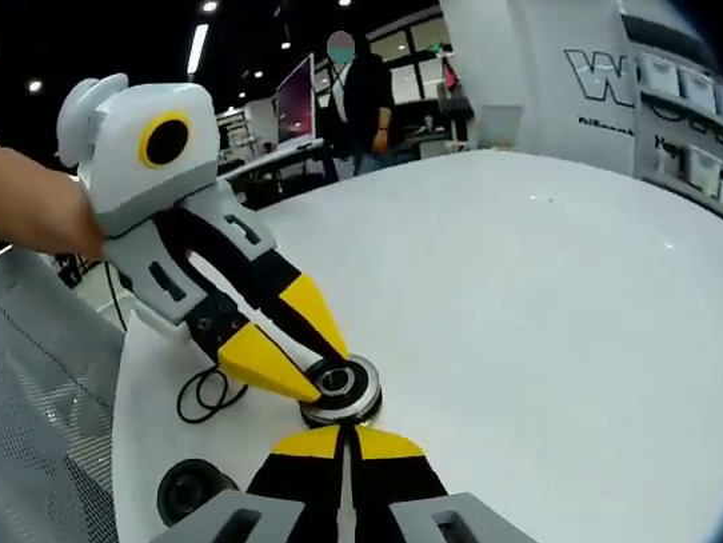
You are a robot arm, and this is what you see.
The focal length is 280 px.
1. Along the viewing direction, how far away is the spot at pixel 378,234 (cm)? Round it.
33 cm
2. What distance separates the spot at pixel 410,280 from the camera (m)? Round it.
0.23 m
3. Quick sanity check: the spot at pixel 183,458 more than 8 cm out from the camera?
Yes
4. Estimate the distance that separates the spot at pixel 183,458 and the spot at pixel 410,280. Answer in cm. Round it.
21 cm
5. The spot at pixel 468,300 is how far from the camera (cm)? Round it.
19 cm
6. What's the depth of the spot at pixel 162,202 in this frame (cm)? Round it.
11 cm
